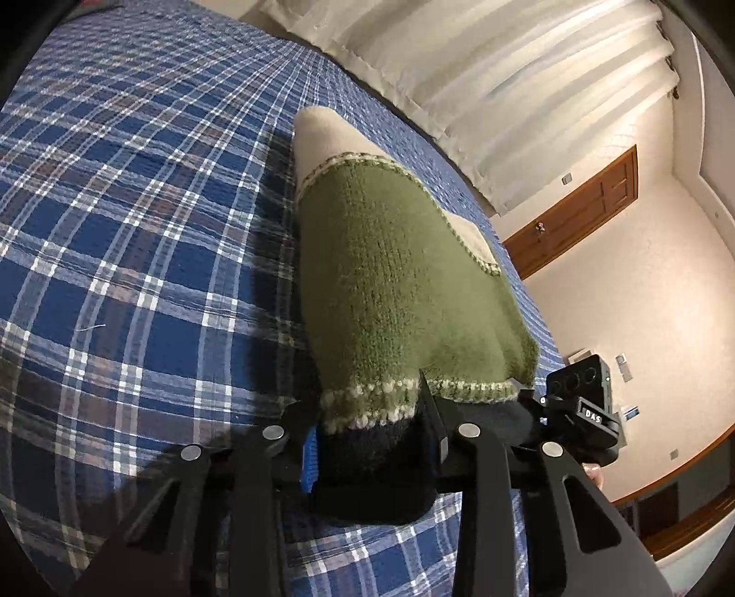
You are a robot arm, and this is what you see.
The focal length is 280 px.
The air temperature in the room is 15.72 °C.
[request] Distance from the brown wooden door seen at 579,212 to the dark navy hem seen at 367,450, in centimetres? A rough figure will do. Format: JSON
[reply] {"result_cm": 234}
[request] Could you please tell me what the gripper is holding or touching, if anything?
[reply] The gripper is touching a green knitted item with cream and dark sections.
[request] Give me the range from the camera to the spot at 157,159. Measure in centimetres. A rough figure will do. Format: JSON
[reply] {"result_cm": 11}
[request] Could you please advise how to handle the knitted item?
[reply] Please grip it gently and lift it slowly so that the knit doesn't stretch or snag.
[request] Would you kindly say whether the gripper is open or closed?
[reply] Open, with its fingers apart.
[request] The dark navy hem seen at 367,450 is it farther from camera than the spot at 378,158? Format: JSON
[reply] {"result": false}
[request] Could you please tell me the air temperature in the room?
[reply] The air temperature in the room is 15.72 °C.
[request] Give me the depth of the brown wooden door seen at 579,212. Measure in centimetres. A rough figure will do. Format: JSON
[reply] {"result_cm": 161}
